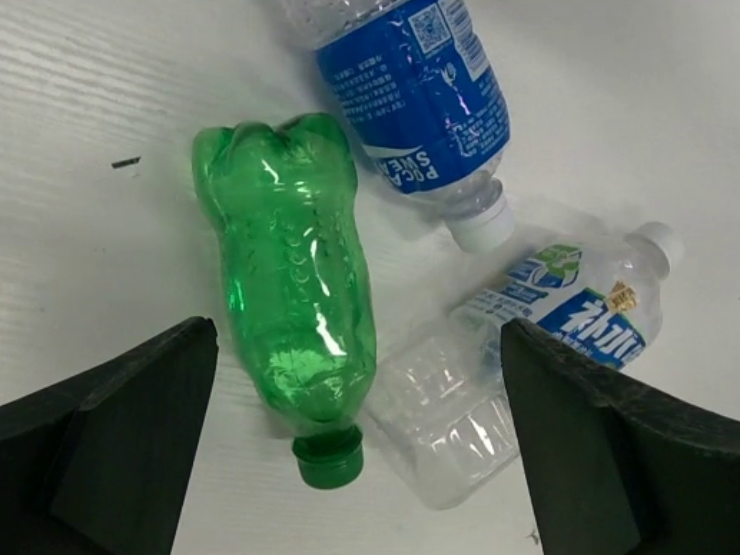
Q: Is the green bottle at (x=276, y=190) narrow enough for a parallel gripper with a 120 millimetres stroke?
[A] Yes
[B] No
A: [A] Yes
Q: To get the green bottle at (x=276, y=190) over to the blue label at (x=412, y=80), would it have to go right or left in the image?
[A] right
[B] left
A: [A] right
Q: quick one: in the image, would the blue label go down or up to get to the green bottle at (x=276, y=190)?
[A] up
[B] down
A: [B] down
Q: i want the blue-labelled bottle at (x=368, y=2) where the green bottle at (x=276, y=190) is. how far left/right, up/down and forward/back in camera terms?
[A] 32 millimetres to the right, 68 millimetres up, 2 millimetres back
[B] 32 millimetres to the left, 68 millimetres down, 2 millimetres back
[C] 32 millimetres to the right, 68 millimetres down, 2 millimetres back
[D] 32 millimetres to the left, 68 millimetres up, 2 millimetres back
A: [B] 32 millimetres to the left, 68 millimetres down, 2 millimetres back
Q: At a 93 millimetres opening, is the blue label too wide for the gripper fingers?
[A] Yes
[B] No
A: [B] No
